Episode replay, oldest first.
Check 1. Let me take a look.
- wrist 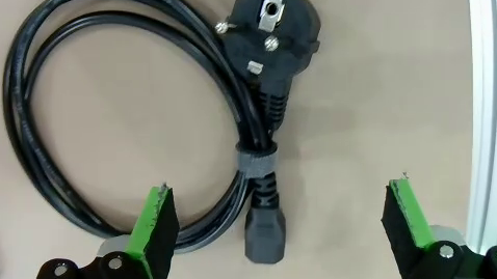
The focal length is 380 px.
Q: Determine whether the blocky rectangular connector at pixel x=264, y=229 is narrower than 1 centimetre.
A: no
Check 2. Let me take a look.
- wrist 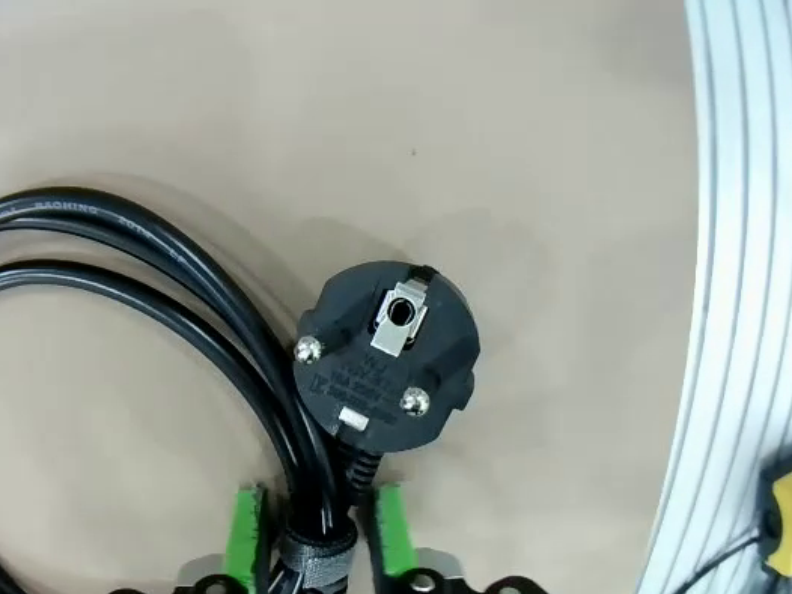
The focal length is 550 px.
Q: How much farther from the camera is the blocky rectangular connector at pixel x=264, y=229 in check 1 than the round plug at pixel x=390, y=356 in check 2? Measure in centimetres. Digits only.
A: 8
